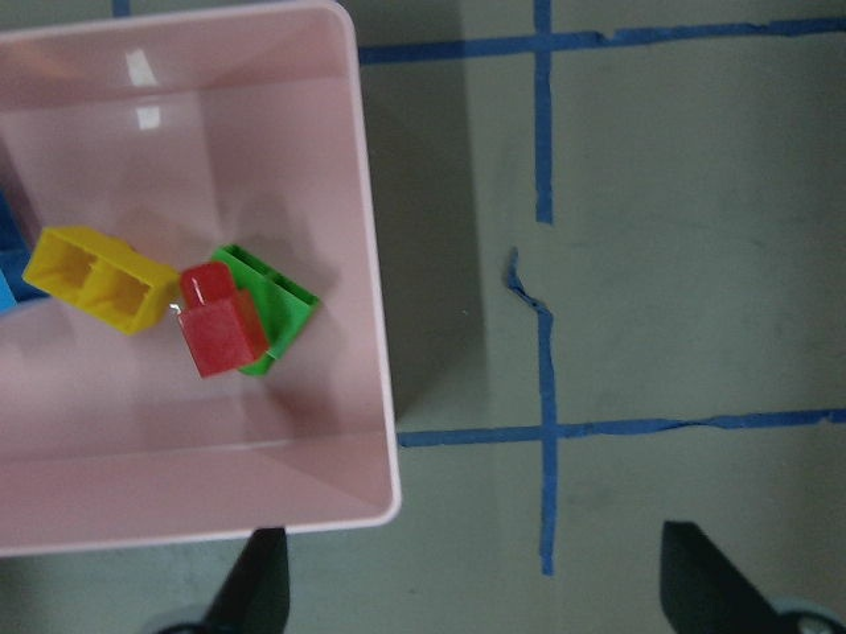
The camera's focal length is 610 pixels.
Q: Do I correct left or right to get aligned with the red block at (218,320)?
A: left
Q: Do I correct left or right to get aligned with the green block at (286,304)?
A: left
Q: Estimate how much forward motion is left before the fingertips draw level with the red block at (218,320). Use centimetres.
A: approx. 16.4 cm
Q: What's the approach distance from the fingertips to the green block at (286,304) in centimetres?
A: approx. 19.3 cm
